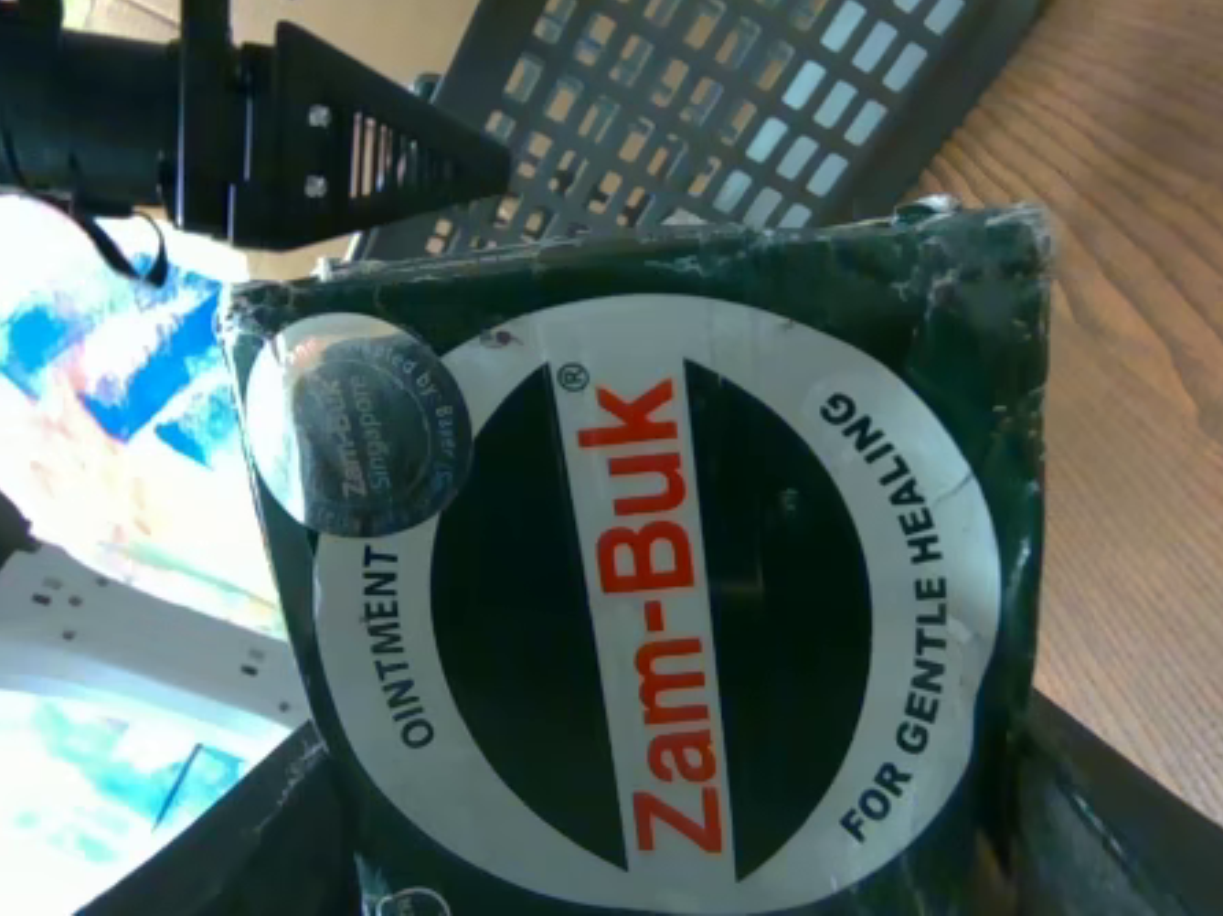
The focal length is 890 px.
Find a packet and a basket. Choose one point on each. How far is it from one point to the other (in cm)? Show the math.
Packet: at (645, 459), depth ≈ 6.9 cm
Basket: at (719, 75), depth ≈ 48.4 cm
Offset across the image ≈ 19.4 cm
Depth offset = 48.4 - 6.9 = 41.5 cm
Distance = √(offset across the image² + depth offset²) = √(19.4² + 41.5²) = 45.8 cm
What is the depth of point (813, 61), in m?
0.48
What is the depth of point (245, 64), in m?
0.28
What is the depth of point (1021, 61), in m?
0.49
